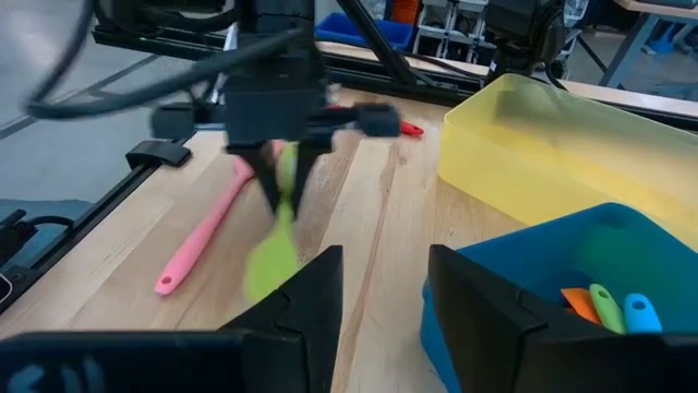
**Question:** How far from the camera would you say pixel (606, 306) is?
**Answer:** It's about 24.2 centimeters away.

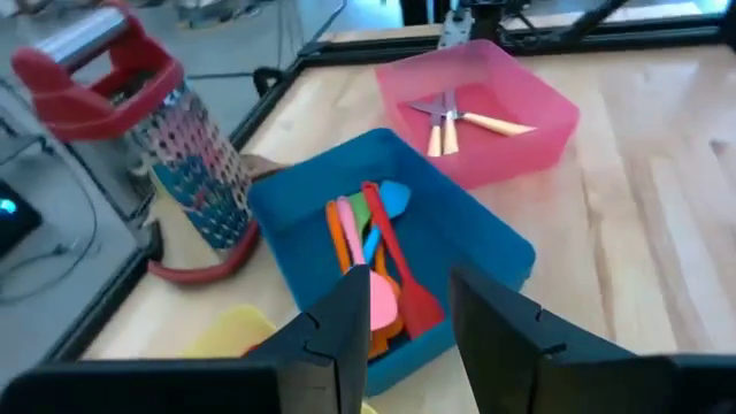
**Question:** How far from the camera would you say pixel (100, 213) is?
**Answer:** It's about 201.8 centimeters away.

